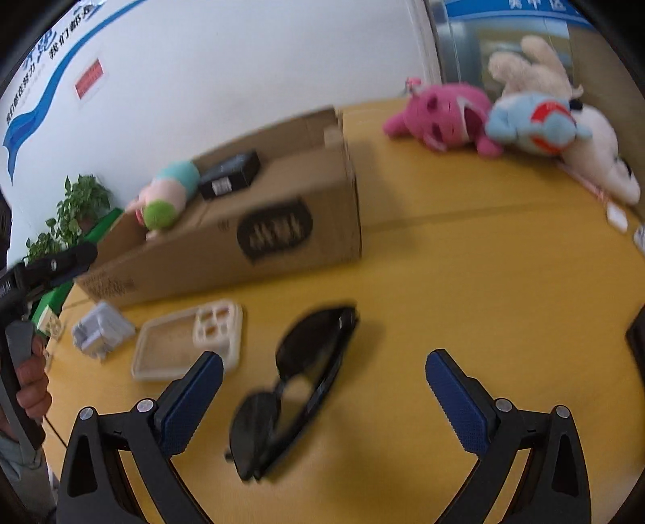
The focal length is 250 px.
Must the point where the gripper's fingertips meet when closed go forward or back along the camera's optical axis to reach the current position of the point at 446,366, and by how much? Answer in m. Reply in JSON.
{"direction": "back", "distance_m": 0.042}

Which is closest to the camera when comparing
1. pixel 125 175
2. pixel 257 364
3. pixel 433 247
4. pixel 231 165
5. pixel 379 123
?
pixel 257 364

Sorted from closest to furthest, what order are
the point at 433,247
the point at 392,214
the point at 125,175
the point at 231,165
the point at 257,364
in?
the point at 257,364 → the point at 433,247 → the point at 392,214 → the point at 231,165 → the point at 125,175

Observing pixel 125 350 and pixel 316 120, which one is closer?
pixel 125 350

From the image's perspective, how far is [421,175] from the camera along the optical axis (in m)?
0.310

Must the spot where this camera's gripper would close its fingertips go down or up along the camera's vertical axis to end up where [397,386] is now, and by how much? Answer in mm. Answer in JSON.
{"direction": "down", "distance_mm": 35}

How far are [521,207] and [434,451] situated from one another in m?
0.282

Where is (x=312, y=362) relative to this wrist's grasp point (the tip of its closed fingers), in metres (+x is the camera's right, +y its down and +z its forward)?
(-0.008, 0.020, 0.033)

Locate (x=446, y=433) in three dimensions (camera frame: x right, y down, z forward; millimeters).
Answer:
(78, 97, 120)

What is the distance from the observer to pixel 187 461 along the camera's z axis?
0.141m

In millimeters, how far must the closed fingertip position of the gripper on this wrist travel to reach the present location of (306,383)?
56

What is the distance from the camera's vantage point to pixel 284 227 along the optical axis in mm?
197

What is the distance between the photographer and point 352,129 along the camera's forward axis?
52.2cm

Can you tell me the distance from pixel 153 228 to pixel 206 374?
1.319 ft

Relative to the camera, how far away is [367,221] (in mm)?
272

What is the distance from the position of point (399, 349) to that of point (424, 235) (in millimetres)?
125

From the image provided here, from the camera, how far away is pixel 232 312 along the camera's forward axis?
21.9cm

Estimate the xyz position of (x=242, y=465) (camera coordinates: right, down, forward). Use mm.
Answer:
(-49, 114, 115)

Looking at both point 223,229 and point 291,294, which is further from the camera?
point 291,294

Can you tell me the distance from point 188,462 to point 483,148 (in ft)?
1.801

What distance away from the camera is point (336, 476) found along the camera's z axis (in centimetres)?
12.0

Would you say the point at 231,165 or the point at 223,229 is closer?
the point at 223,229

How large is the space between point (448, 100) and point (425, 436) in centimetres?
43.9

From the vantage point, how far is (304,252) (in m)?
0.221

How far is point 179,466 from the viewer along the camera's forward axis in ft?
0.451

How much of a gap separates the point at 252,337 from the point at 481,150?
0.431 metres

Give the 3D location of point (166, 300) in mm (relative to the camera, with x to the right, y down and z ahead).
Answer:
(-205, 27, 279)
